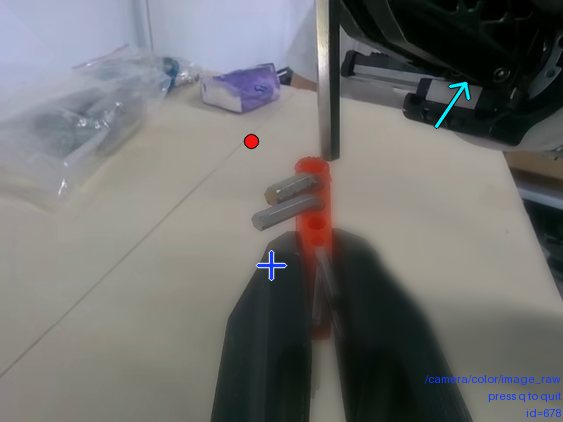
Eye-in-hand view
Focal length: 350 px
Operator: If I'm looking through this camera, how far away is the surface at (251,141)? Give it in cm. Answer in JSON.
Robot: {"result_cm": 51.7}
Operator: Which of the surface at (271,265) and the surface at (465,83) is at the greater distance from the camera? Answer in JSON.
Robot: {"result": "surface at (465,83)"}
